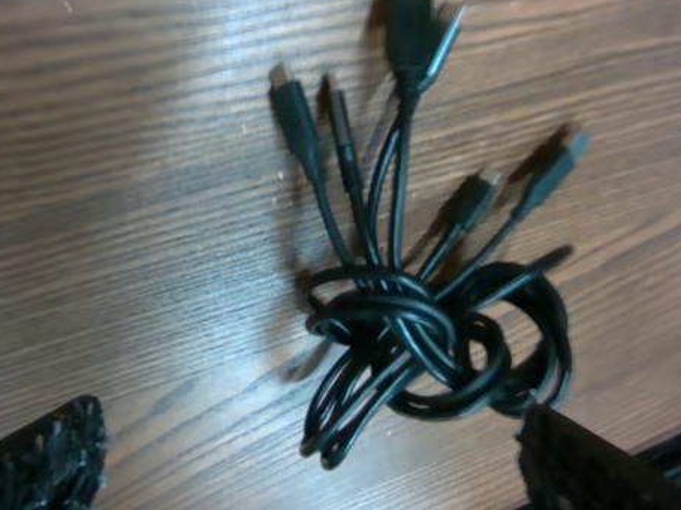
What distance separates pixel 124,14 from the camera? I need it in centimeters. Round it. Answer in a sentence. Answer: The camera is 15 centimeters from pixel 124,14.
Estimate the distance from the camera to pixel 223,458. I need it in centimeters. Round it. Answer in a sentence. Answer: Pixel 223,458 sits about 24 centimeters away.
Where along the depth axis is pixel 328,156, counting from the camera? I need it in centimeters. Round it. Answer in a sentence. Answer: I'd estimate 19 centimeters.
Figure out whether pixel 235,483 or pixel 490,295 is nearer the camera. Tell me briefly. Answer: Should be pixel 490,295.
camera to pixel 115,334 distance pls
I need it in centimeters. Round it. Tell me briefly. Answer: Looks like 19 centimeters.
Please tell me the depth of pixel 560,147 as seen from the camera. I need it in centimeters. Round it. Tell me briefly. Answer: Around 22 centimeters.
